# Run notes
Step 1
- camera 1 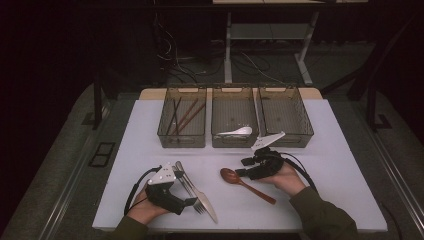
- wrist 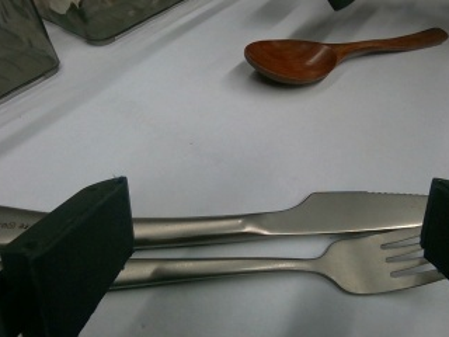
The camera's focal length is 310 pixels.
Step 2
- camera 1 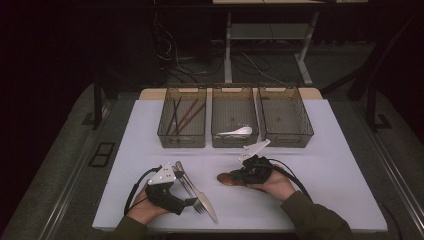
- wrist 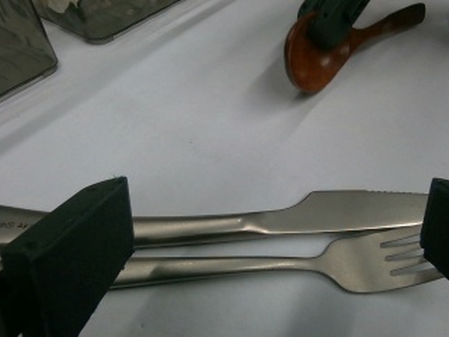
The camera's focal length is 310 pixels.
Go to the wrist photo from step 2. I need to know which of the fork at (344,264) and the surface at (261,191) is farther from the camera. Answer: surface at (261,191)
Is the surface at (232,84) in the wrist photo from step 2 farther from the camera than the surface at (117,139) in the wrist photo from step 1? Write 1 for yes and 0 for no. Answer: 1
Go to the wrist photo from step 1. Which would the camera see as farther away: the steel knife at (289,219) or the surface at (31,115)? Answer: surface at (31,115)
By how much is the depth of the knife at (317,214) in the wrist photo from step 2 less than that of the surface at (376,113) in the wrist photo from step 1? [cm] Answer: 4.9
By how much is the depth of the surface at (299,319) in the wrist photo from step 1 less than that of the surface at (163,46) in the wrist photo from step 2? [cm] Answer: 10.1
